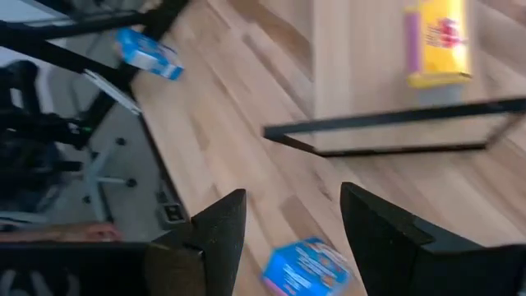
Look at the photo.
lateral gap from the jaws to the blue box at column 308, row 267 - 35 mm right
sensor-to-blue box at column 308, row 267 distance - 302 mm
Up/down (gripper camera) from the gripper axis to the blue box at column 308, row 267 - down
